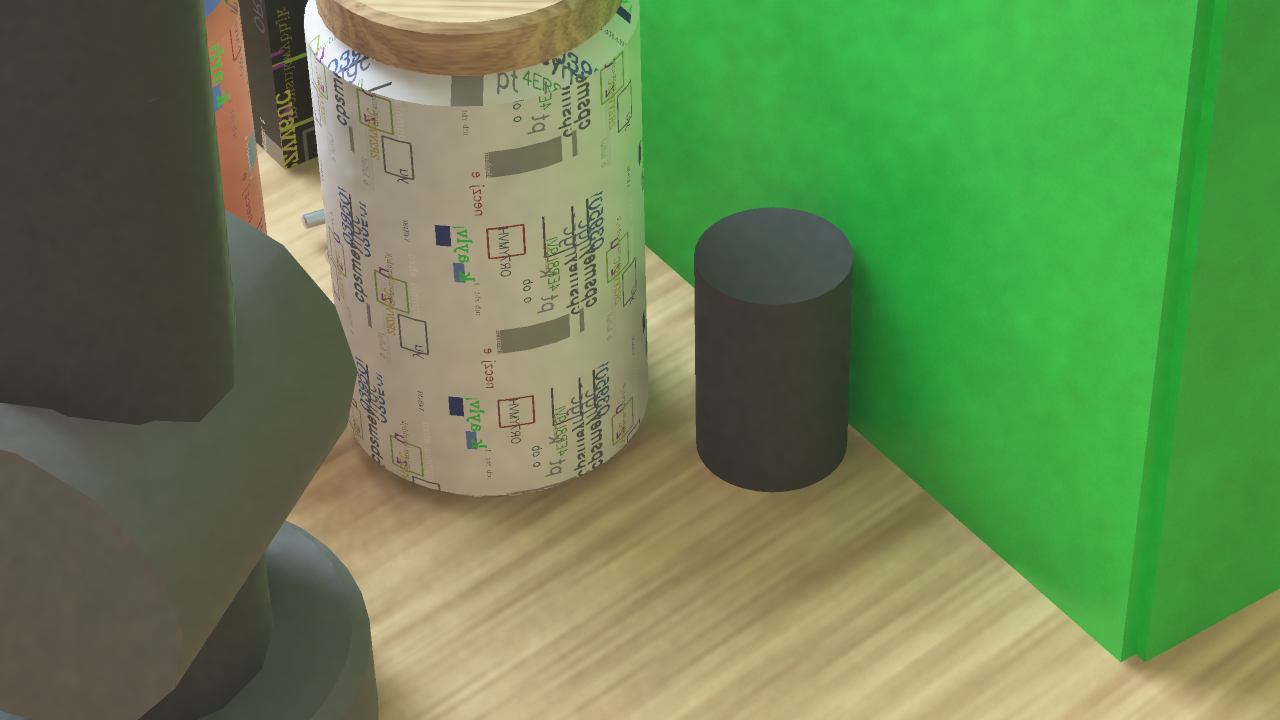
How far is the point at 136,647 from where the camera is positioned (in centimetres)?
63.5

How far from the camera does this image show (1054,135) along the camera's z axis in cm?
68.1

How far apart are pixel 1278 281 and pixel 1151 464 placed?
0.052 meters

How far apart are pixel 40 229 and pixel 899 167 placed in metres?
0.239

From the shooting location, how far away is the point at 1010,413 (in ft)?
2.436

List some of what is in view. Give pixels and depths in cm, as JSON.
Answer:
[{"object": "cylinder", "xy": [772, 348], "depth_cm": 76.2}]

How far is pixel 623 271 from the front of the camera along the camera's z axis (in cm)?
76.5

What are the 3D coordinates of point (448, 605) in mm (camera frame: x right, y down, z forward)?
(-49, 62, 763)

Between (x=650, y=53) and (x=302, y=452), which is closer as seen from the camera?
(x=302, y=452)

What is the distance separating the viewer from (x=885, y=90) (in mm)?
735

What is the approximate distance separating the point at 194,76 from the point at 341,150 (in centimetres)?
14.1

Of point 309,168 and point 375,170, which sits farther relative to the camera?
point 309,168

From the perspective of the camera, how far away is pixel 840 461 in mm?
802

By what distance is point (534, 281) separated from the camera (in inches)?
29.28

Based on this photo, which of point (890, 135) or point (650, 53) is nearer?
point (890, 135)

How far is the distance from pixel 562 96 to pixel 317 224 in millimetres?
181

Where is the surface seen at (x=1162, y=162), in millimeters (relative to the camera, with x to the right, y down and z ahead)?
(113, -43, 651)

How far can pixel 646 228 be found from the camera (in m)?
0.872
